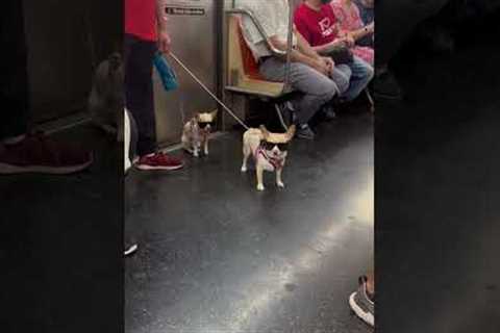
How long is the blue water bottle at pixel column 166, row 72 in actual size in centimeters? A rough figure will do. Spell it out.
Answer: Twenty-three centimetres
Work out how long the red sneaker at pixel column 159, row 162 is. In centimeters, please. A rough figure will do. Spell it out.
Answer: Twenty-six centimetres
Please tell me the depth of the red sneaker at pixel column 159, row 162 as seen from the camera. In centimeters, please. A rough figure will do. Spell it out.
Answer: Four hundred seventy-one centimetres
When you look at this photo, can you tell me which of the two, the gray sneaker at pixel column 363, row 303 or the pink harness at pixel column 269, row 158, is positioned farther away from the camera that took it?
Answer: The pink harness
open gripper how much for the red sneaker at pixel column 159, row 162 in centimeters? A rough figure will do. Spell it out.
Answer: Nine centimetres
How wide is the gray sneaker at pixel column 363, row 303, for grasping purposes in centimeters? A rough figure will do. Spell it out.
Answer: Nine centimetres
